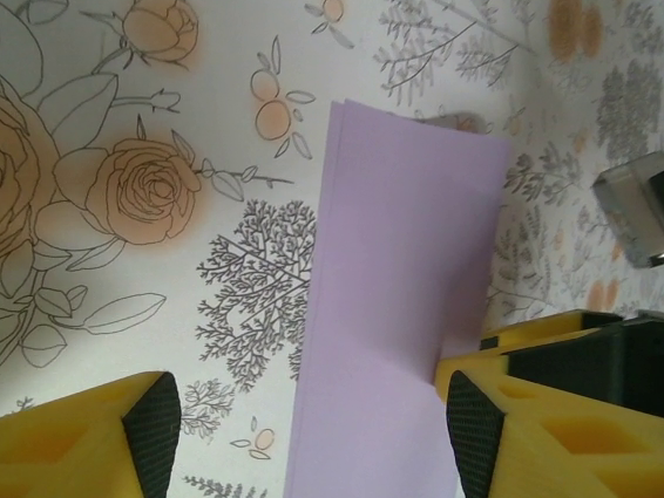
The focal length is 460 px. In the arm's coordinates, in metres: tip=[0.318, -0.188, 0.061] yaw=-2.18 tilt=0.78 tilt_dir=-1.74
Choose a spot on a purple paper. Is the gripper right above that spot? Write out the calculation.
Purple paper: pixel (411, 189)
Going straight down, the gripper lands at: (201, 330)
Offset right in the image: about 0.093 m
Offset up in the image: about 0.034 m
Image right, in the arm's axes = (cos(yaw), sin(yaw)) = (cos(-2.18), sin(-2.18)) = (-0.572, -0.820)
Image up, in the arm's axes = (-sin(yaw), cos(yaw)) = (0.820, -0.572)
Move = offset right * image right + offset up * image up = 0.093 * (-0.572, -0.820) + 0.034 * (0.820, -0.572) = (-0.025, -0.096) m
New position = tip + move = (0.318, -0.188) + (-0.025, -0.096) = (0.293, -0.284) m
Distance to move = sqrt((-0.025)^2 + (-0.096)^2) = 0.099 m
Lined up (within 0.02 m)? 0.099 >= 0.02, so no
